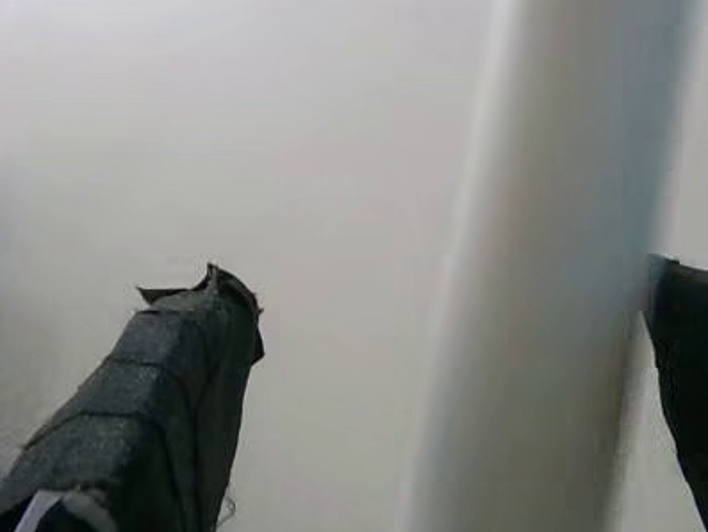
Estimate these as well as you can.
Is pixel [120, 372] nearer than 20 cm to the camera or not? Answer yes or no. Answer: yes
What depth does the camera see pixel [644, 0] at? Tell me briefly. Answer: The picture puts pixel [644, 0] at a depth of 8.8 cm.
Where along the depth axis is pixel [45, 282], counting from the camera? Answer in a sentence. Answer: From the viewpoint of this photo, pixel [45, 282] is 87.4 cm away.
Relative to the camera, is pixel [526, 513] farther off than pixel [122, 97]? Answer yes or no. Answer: no
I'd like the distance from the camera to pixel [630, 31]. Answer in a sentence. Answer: From the viewpoint of this photo, pixel [630, 31] is 8.8 cm away.
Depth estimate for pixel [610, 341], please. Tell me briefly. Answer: The camera depth at pixel [610, 341] is 9.1 cm.
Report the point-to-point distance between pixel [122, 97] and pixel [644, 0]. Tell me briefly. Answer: From pixel [122, 97] to pixel [644, 0] it is 78.7 cm.
